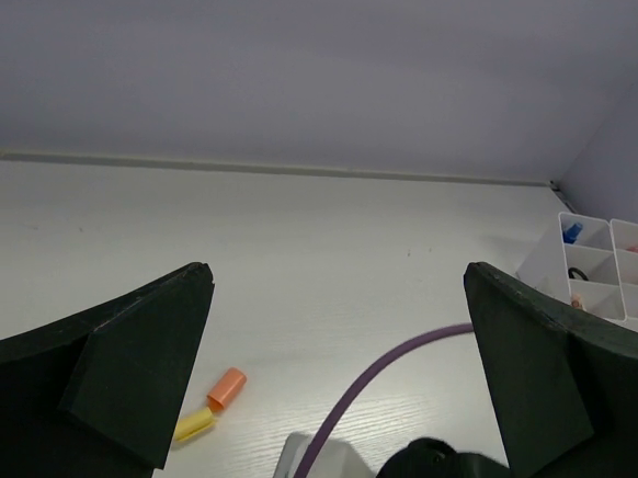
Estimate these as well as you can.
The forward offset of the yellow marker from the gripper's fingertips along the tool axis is 1.2 inches.
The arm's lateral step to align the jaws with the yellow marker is 5.6 inches to the left.
